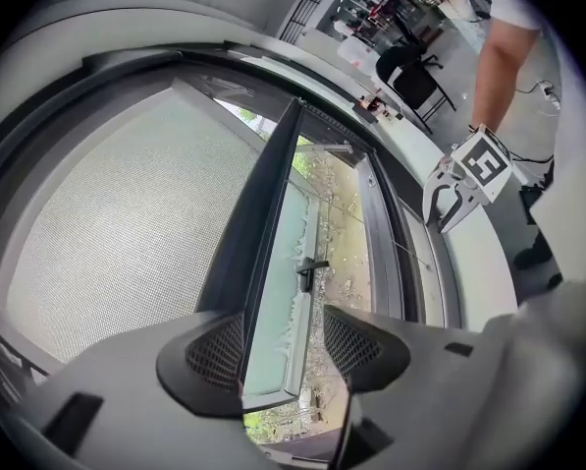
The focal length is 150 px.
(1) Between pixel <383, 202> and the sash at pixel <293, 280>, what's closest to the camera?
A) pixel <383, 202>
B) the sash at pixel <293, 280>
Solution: A)
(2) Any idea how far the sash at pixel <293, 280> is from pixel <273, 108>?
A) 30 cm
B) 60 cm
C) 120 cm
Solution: B)
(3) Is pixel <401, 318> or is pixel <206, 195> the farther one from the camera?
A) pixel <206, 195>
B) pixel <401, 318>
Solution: A)
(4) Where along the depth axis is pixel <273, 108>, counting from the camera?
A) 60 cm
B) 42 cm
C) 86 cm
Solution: B)
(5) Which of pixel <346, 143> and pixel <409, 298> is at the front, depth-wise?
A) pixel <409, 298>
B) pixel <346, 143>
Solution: A)
